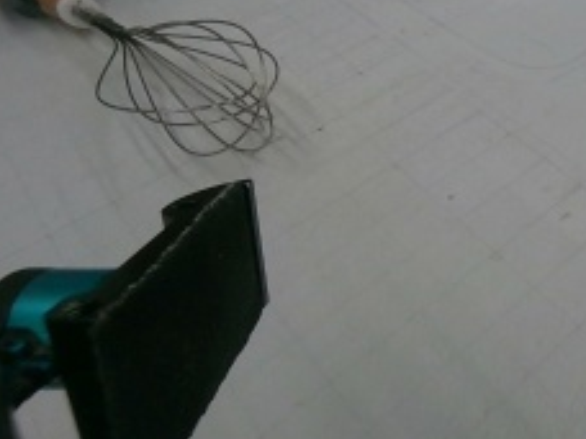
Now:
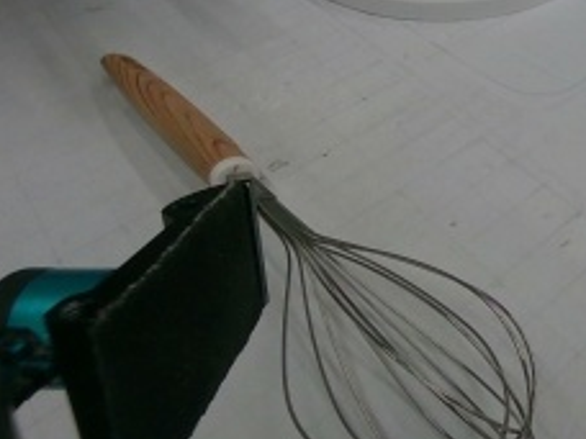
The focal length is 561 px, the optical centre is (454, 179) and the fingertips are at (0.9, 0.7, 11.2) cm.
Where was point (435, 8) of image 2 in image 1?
out of view
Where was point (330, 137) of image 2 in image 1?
[325, 111]
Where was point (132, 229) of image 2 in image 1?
[124, 205]
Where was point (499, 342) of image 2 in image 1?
[498, 315]
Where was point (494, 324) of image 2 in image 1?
[493, 297]
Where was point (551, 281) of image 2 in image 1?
[551, 253]
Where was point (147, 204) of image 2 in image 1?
[140, 178]
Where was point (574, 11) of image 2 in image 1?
out of view
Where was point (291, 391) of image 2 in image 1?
[282, 371]
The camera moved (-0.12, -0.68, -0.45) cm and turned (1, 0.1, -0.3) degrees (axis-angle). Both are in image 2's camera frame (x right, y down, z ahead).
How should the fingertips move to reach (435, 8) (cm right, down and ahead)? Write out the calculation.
Same point in image 1: out of view, so can't triangulate
Estimated depth ≈ 31.5 cm
Right of the camera = (x − centre x) × depth ÷ focal length = (435 − 454) × 31.5 ÷ 561 = -1.1 cm
Down from the camera = (y − centre y) × depth ÷ focal length = (8 − 179) × 31.5 ÷ 561 = -9.6 cm
Offset = (right, down, depth) − fingertips = (-1.1, -9.6, 31.5) − (0.9, 0.7, 11.2) = (-2.0, -10.3, 20.3) cm
Is that point where the fingertips would close? no
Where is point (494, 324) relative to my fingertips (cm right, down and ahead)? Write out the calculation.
Same point in image 1: (493, 297)
Lens distortion: small
Without the rotation = (493, 297) rotated by (-1, -0.1, 0.3) degrees = (492, 307)
Shift in y = 307 − 324 = -17 px
Pixels from centre = 307 − 179 = 128 px
Depth = (focal length × move down − pixels from centre × move ahead) ÷ shift = (561 × (-0.68) − 128 × (-0.45)) ÷ (-17) = (-381.48 − (-57.6)) ÷ (-17) = -323.88 ÷ (-17) = 19.1 cm
Right of the camera = (x − centre x) × depth ÷ focal length = (494 − 454) × 19.1 ÷ 561 = 1.4 cm
Down from the camera = (y − centre y) × depth ÷ focal length = (324 − 179) × 19.1 ÷ 561 = 4.9 cm
Offset = (right, down, depth) − fingertips = (1.4, 4.9, 19.1) − (0.9, 0.7, 11.2) = (0.5, 4.2, 7.9) cm
Is that point where the fingertips would close? no
